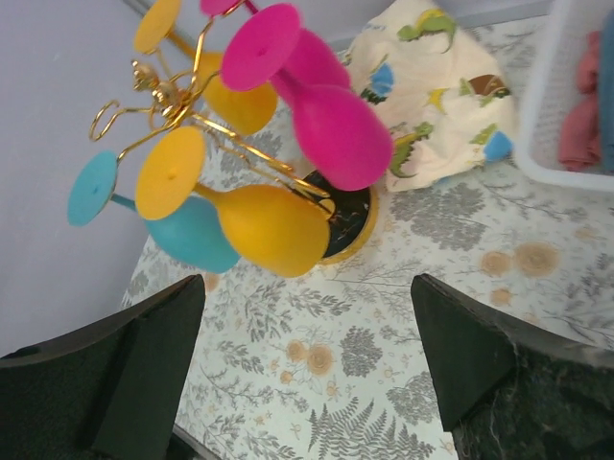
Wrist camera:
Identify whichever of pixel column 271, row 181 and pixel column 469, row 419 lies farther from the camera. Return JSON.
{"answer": "pixel column 271, row 181"}

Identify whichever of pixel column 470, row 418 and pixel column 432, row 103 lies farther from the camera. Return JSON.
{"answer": "pixel column 432, row 103"}

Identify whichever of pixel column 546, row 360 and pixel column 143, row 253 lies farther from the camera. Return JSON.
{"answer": "pixel column 143, row 253"}

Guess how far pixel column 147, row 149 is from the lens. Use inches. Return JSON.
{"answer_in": 33.2}

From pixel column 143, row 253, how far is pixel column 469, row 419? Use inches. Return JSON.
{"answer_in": 32.0}

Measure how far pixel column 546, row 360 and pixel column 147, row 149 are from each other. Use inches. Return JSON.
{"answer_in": 35.6}

